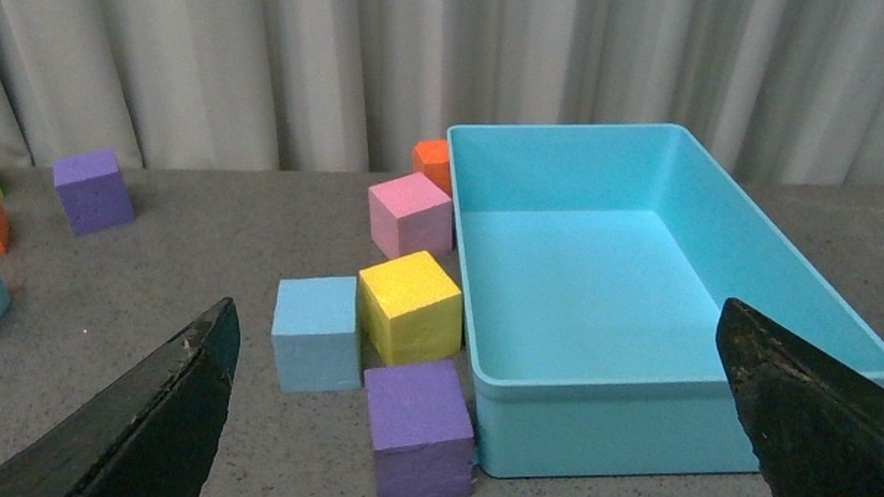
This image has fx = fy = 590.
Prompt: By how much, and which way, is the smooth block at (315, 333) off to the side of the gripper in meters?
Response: left: 0.080 m

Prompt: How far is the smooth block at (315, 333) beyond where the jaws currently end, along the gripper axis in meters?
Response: 0.223 m

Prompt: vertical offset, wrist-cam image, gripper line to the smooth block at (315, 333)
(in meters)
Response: down: 0.224 m

